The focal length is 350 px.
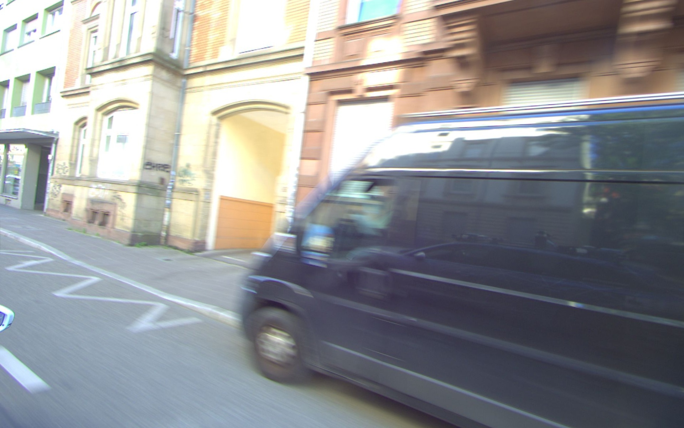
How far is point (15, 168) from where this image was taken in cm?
1876

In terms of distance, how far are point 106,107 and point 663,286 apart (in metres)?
13.8

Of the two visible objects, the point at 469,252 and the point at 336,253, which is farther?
the point at 336,253

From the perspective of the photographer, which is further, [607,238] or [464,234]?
[464,234]

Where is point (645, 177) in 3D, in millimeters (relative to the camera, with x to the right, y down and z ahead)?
(1596, -234, 1858)

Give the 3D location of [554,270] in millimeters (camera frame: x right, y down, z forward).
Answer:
(1228, 261, 2049)

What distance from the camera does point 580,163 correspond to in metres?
2.02

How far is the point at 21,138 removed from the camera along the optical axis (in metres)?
16.9

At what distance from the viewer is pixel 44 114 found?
641 inches

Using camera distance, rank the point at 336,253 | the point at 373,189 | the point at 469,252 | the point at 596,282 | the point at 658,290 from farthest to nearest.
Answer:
1. the point at 373,189
2. the point at 336,253
3. the point at 469,252
4. the point at 596,282
5. the point at 658,290

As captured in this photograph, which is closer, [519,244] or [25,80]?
[519,244]

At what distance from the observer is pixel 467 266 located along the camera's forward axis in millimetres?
2332

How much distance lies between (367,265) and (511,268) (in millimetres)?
1017

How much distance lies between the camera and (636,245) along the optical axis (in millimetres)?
1860

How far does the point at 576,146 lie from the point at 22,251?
33.9 feet

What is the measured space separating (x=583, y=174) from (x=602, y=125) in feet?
0.92

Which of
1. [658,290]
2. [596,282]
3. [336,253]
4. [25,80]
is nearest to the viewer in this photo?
[658,290]

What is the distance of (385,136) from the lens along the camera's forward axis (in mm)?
2703

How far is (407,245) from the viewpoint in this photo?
2.56m

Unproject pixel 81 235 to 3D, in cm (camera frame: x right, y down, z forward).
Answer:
(-797, 35, 1069)

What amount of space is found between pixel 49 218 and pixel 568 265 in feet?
60.3

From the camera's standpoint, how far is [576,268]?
200 cm

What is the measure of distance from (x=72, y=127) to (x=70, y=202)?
122 inches
